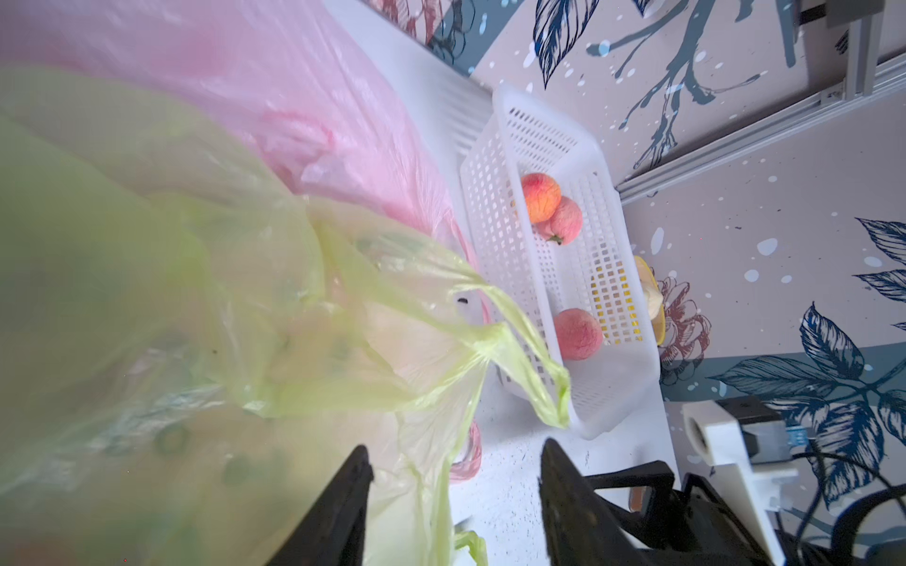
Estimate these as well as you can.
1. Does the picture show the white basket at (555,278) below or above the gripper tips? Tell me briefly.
The white basket at (555,278) appears above the gripper tips in the picture.
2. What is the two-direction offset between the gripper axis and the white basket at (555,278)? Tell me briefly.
Go 166 millimetres to the right and 142 millimetres down.
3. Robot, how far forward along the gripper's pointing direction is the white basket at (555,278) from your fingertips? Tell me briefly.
388 millimetres more.
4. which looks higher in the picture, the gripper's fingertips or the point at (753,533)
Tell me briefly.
In the picture, the gripper's fingertips appear higher than the point at (753,533).
